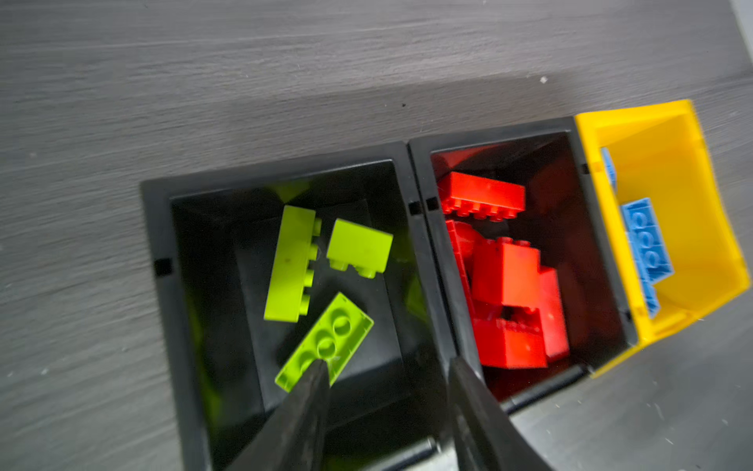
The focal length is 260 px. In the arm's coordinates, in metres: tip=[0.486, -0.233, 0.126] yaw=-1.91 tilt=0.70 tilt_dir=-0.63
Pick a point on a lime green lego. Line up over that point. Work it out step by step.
Lime green lego: at (335, 336)
Spot straight below the gripper: (351, 332)
Offset right in the image ~ -0.010 m
Offset up in the image ~ -0.001 m
Image right, in the arm's axes = (cos(yaw), sin(yaw)) = (cos(-1.91), sin(-1.91)) = (-0.333, -0.943)
Image up, in the arm's axes = (-sin(yaw), cos(yaw)) = (0.943, -0.333)
Move = offset right * image right + offset up * image up = -0.010 * (-0.333, -0.943) + (-0.001) * (0.943, -0.333) = (0.002, 0.010) m
Goal = tip + move = (0.486, -0.233) + (0.002, 0.010) = (0.488, -0.223) m
Length of the move = sqrt(0.002**2 + 0.010**2) = 0.010 m
Lined up already (within 0.02 m)? 0.010 < 0.02, so yes
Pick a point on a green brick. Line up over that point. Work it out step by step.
Green brick: at (359, 244)
Spot straight below the gripper: (351, 332)
Offset right in the image ~ -0.003 m
Offset up in the image ~ 0.050 m
Image right, in the arm's axes = (cos(yaw), sin(yaw)) = (cos(-1.91), sin(-1.91)) = (-0.333, -0.943)
Image up, in the arm's axes = (-sin(yaw), cos(yaw)) = (0.943, -0.333)
Move = offset right * image right + offset up * image up = -0.003 * (-0.333, -0.943) + 0.050 * (0.943, -0.333) = (0.048, -0.014) m
Goal = tip + move = (0.486, -0.233) + (0.048, -0.014) = (0.534, -0.247) m
Length of the move = sqrt(0.048**2 + (-0.014)**2) = 0.050 m
Lined up already (within 0.02 m)? 0.050 >= 0.02, so no
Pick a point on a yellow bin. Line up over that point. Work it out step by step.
Yellow bin: at (652, 138)
Spot straight below the gripper: (351, 332)
Offset right in the image ~ 0.246 m
Offset up in the image ~ 0.142 m
Image right, in the arm's axes = (cos(yaw), sin(yaw)) = (cos(-1.91), sin(-1.91)) = (-0.333, -0.943)
Image up, in the arm's axes = (-sin(yaw), cos(yaw)) = (0.943, -0.333)
Move = offset right * image right + offset up * image up = 0.246 * (-0.333, -0.943) + 0.142 * (0.943, -0.333) = (0.052, -0.279) m
Goal = tip + move = (0.486, -0.233) + (0.052, -0.279) = (0.538, -0.512) m
Length of the move = sqrt(0.052**2 + (-0.279)**2) = 0.284 m
Lined up already (within 0.02 m)? 0.284 >= 0.02, so no
